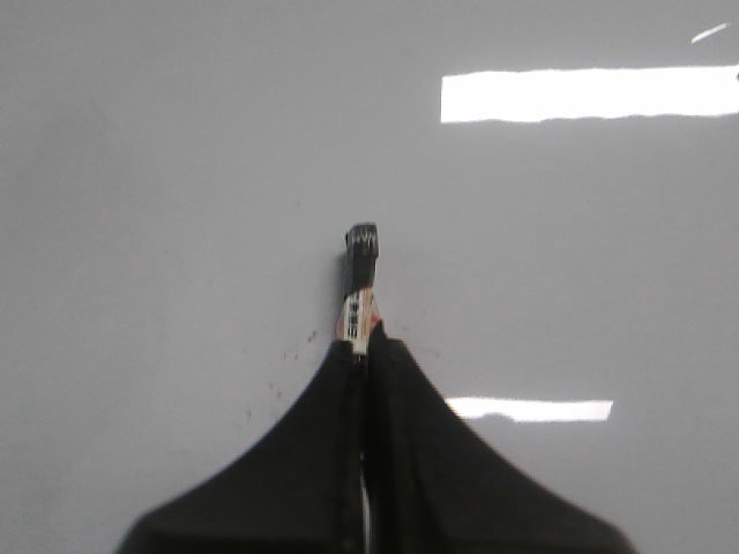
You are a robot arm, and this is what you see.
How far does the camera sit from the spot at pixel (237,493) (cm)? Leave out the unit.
6.0
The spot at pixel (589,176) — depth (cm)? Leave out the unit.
39.3
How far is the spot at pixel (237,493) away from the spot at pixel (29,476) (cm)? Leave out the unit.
35.1
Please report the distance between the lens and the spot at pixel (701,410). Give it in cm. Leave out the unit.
34.4
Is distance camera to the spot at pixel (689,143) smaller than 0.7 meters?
yes
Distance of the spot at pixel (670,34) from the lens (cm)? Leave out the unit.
42.4
